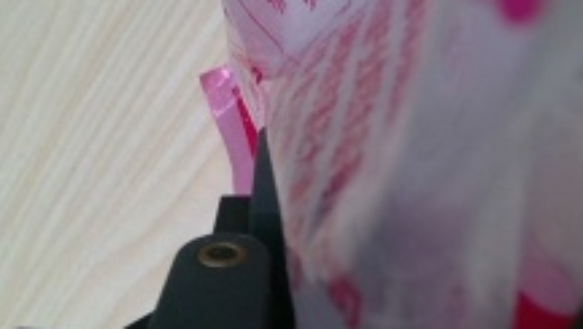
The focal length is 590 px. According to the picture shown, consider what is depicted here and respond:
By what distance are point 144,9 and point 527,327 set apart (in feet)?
0.644

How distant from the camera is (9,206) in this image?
22.3 cm

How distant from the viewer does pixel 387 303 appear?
66mm

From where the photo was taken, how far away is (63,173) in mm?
215

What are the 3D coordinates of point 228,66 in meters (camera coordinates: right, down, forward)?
(-0.021, -0.032, 0.192)

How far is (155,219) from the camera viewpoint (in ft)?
0.615

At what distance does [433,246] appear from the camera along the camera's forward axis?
64mm

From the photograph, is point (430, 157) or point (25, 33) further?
point (25, 33)

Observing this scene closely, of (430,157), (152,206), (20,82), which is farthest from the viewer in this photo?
(20,82)

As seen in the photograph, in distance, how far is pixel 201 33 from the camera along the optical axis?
20.5 centimetres

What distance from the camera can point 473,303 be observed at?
0.204ft

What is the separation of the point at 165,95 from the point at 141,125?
0.013 m

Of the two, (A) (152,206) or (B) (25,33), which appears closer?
(A) (152,206)

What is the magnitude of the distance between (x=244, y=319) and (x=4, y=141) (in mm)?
205

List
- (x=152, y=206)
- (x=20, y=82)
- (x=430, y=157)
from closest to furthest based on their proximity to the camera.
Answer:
(x=430, y=157), (x=152, y=206), (x=20, y=82)

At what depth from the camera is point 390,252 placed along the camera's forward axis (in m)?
0.065

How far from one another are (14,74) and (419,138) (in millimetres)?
230

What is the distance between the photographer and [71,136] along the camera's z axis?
22.0cm

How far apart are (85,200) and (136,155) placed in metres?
0.025

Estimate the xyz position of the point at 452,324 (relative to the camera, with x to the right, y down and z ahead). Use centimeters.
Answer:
(1.7, 1.7, 6.3)

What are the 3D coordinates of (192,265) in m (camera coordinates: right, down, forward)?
(-0.013, 0.014, 0.080)

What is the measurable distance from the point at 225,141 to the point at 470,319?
13.1cm
